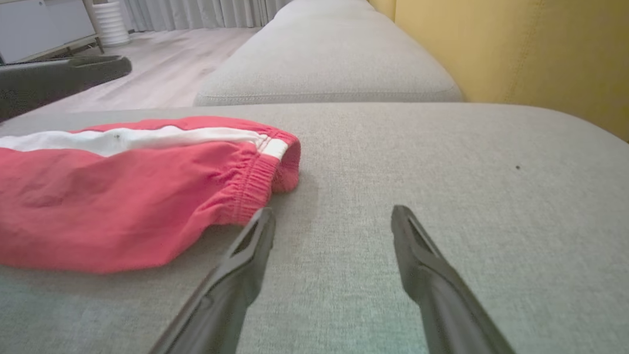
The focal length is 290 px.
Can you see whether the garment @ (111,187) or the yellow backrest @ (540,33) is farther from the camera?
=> The yellow backrest
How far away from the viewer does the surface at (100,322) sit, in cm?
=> 14.8 centimeters
